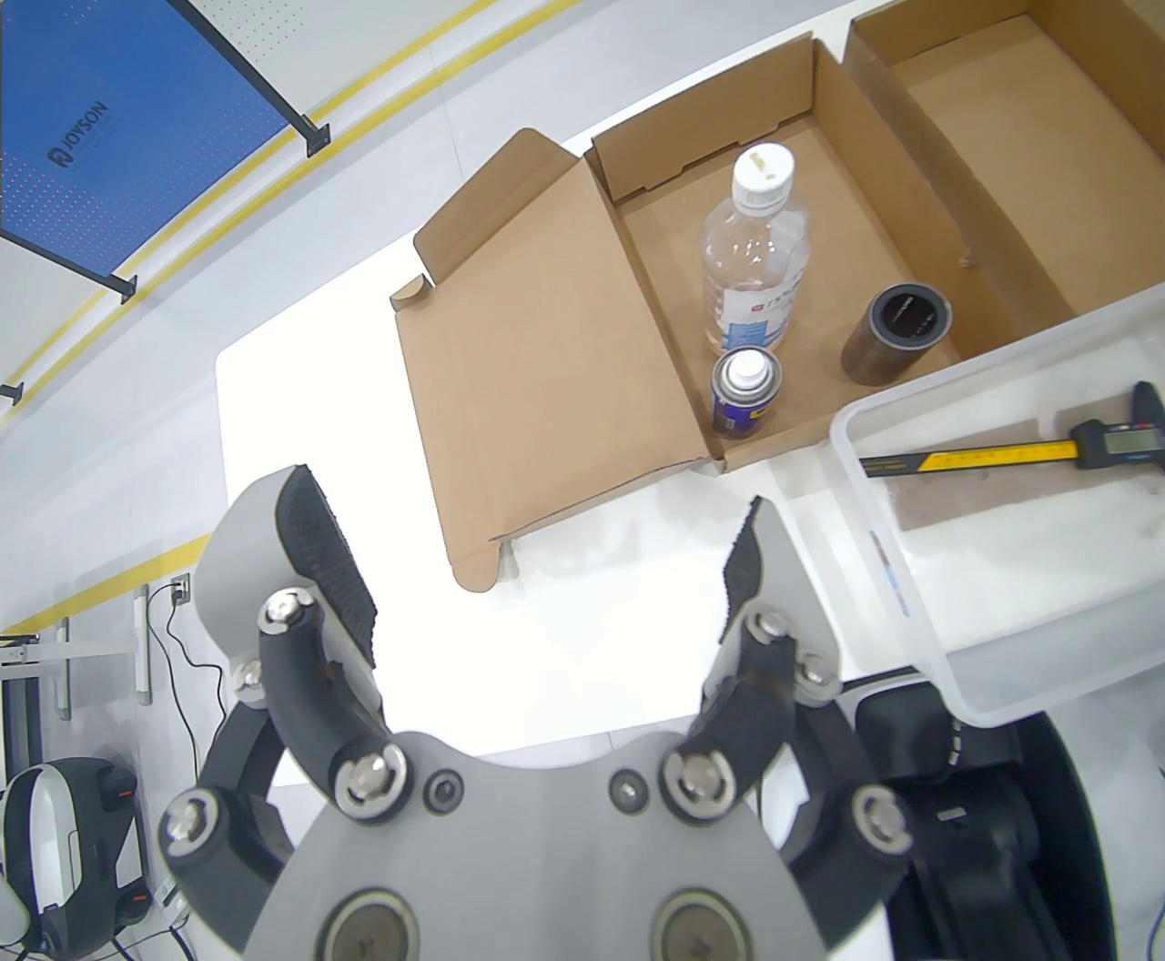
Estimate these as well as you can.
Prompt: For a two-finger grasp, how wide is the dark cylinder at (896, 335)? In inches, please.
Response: 2 inches

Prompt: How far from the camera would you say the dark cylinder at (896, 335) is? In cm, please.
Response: 31 centimetres

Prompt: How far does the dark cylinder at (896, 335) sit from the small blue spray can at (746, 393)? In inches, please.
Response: 5 inches

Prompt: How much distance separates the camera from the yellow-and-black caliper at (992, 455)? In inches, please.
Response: 12 inches

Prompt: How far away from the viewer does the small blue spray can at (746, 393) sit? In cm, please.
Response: 28 centimetres

